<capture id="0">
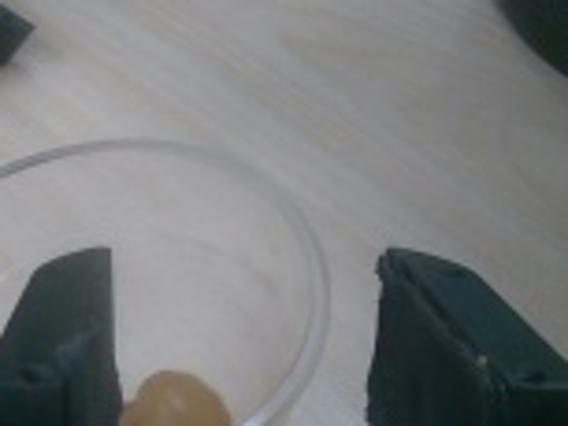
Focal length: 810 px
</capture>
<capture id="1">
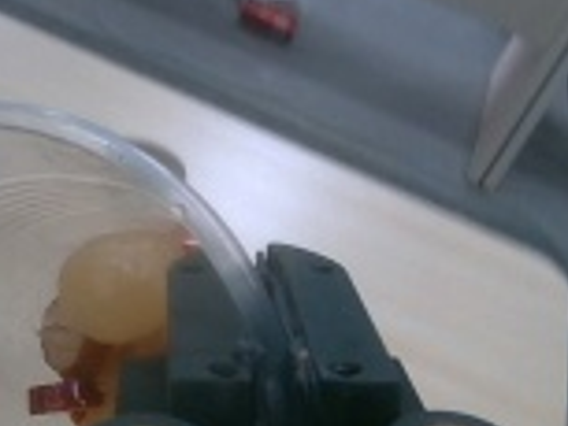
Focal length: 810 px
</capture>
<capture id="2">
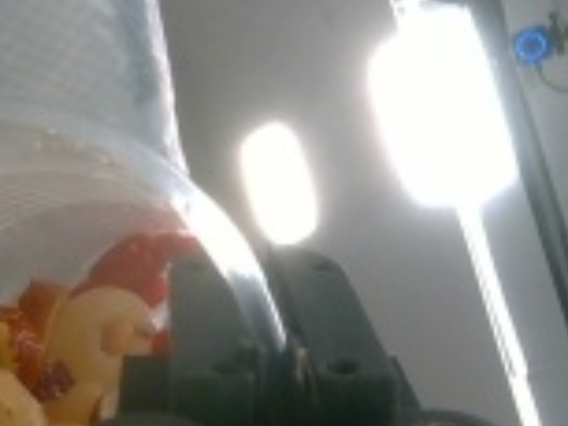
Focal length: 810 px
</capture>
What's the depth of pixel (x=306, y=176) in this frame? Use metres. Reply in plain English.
In this image, the depth of pixel (x=306, y=176) is roughly 2.880 m.

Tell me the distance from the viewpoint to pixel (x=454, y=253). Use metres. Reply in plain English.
From the lens, pixel (x=454, y=253) is about 2.875 m away.

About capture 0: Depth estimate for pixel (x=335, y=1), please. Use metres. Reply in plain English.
The depth of pixel (x=335, y=1) is 0.345 m.

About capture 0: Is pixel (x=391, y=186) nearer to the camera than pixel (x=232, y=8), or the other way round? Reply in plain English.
Looking at pixel (x=232, y=8) and pixel (x=391, y=186), the camera sits closer to pixel (x=391, y=186).

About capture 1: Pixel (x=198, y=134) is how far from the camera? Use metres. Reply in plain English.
The range from the camera to pixel (x=198, y=134) is 0.480 m.

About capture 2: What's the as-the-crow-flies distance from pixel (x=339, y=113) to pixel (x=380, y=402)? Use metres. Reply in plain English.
distance from pixel (x=339, y=113) to pixel (x=380, y=402) is roughly 2.810 m

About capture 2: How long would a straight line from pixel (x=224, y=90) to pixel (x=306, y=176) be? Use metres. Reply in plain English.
Measured point to point, pixel (x=224, y=90) and pixel (x=306, y=176) are 0.416 m apart.

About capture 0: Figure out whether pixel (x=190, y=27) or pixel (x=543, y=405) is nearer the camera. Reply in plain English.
Weighing pixel (x=543, y=405) against pixel (x=190, y=27) for camera distance, the nearer is pixel (x=543, y=405).

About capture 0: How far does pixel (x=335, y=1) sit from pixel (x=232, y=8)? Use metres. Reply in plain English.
The estimated distance from pixel (x=335, y=1) to pixel (x=232, y=8) is 0.043 m.

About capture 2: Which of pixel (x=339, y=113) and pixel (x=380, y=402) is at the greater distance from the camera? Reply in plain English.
Given pixel (x=339, y=113) and pixel (x=380, y=402), the farther one from the lens is pixel (x=339, y=113).

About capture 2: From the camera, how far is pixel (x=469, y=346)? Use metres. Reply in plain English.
From the lens, pixel (x=469, y=346) is about 2.895 m away.

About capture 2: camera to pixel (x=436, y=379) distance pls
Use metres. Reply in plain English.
Pixel (x=436, y=379) appears at a camera distance of 2.907 m.

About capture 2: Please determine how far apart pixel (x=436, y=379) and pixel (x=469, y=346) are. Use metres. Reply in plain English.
The estimated distance from pixel (x=469, y=346) to pixel (x=436, y=379) is 0.164 m.

